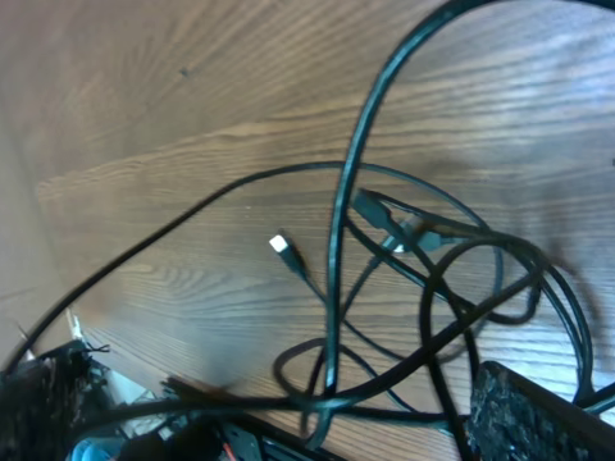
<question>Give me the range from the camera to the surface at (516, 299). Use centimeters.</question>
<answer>28.7 centimeters.</answer>
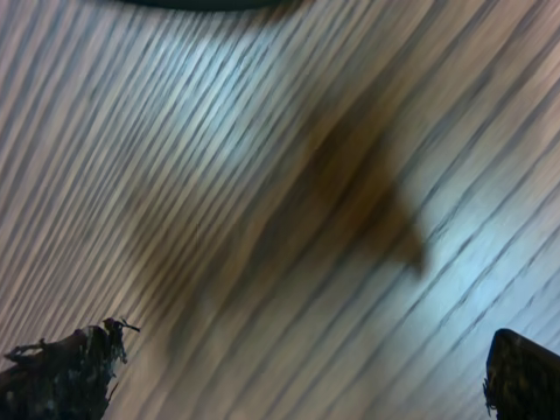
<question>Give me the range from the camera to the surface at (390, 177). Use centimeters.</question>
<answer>11.1 centimeters.</answer>
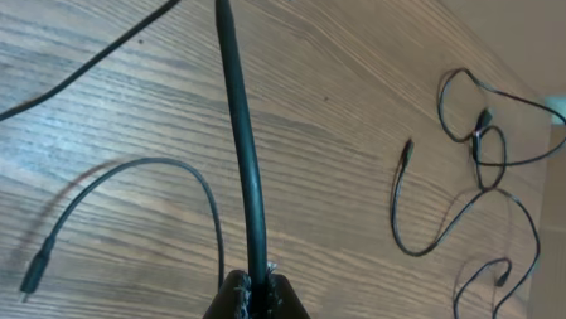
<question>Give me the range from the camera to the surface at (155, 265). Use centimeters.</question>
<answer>33.9 centimeters.</answer>
